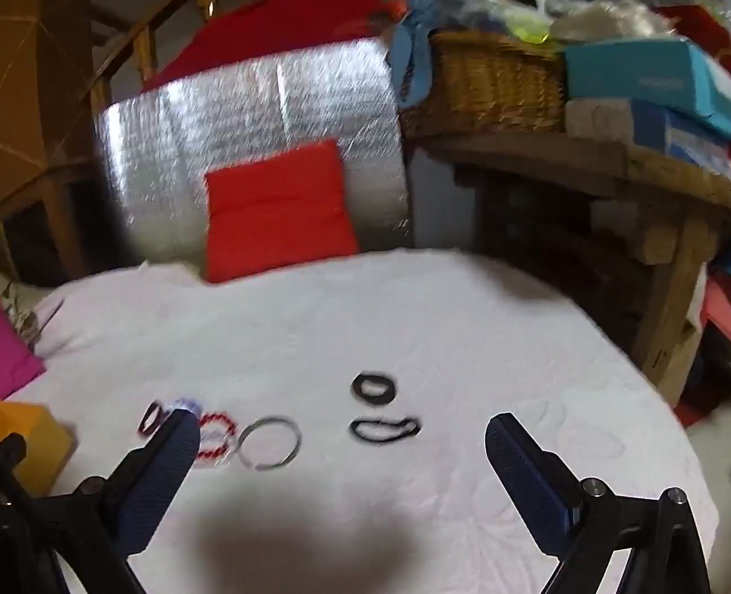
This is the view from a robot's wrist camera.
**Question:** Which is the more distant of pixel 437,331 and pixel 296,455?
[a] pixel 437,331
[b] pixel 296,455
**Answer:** a

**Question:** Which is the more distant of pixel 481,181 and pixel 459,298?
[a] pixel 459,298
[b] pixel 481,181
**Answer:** b

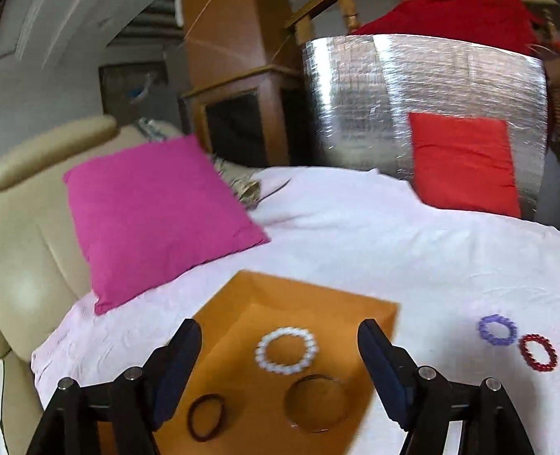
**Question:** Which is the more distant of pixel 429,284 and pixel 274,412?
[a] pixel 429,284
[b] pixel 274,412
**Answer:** a

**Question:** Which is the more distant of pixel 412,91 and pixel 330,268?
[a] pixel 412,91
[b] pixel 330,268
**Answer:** a

